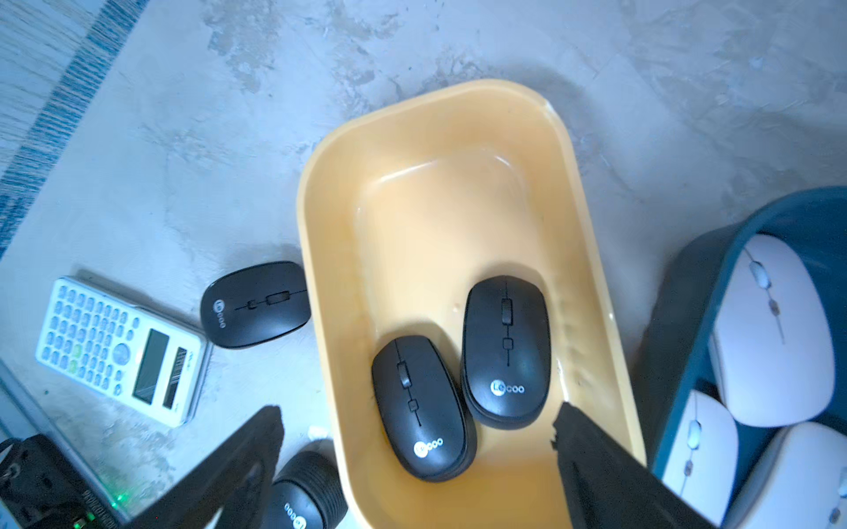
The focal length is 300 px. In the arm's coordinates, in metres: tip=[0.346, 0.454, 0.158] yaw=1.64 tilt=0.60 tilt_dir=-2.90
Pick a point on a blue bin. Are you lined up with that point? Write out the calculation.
Blue bin: at (679, 293)
Where the gripper would land if lowered straight down: (439, 362)
Error right in the image: about 0.146 m
Error up in the image: about 0.045 m
Image right, in the arm's axes = (cos(yaw), sin(yaw)) = (cos(1.64), sin(1.64)) = (-0.069, 0.998)
Image up, in the arm's axes = (-sin(yaw), cos(yaw)) = (-0.998, -0.069)
Move = error right * image right + error up * image up = 0.146 * (-0.069, 0.998) + 0.045 * (-0.998, -0.069) = (-0.055, 0.143) m
Goal = tip + move = (0.346, 0.454) + (-0.055, 0.143) = (0.291, 0.597) m
Length of the move = sqrt((-0.055)^2 + 0.143^2) = 0.153 m
Lined up (within 0.02 m)? 0.153 >= 0.02, so no
